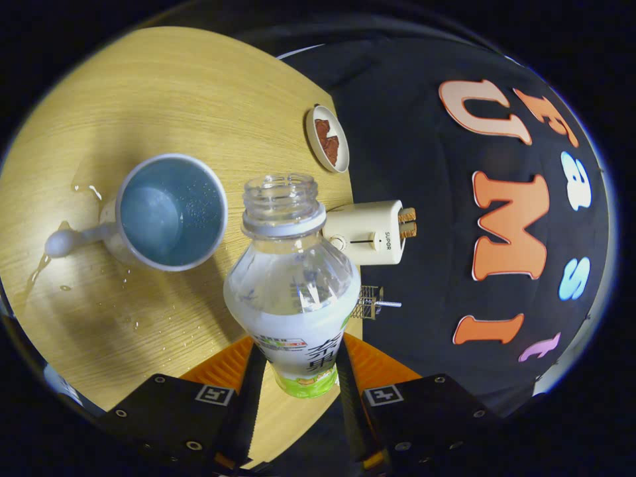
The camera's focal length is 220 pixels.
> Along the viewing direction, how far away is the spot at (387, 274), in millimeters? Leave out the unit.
668
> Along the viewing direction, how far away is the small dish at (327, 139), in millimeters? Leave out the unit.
530
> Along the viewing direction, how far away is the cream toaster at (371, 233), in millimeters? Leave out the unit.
379
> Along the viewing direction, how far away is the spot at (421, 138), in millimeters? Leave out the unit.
551
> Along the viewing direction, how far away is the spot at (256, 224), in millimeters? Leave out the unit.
75
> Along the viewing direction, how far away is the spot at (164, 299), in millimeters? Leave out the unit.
196
